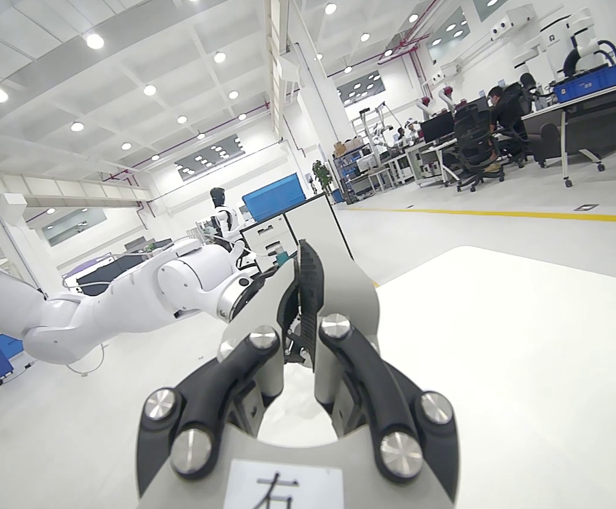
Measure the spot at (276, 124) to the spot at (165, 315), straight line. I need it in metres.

About 6.315 metres

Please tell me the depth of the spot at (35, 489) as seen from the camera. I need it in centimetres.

About 157.6 centimetres

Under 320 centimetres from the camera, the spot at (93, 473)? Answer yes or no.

Yes

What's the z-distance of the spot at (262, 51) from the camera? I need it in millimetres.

About 4613 millimetres

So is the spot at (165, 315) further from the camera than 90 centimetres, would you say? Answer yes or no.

No

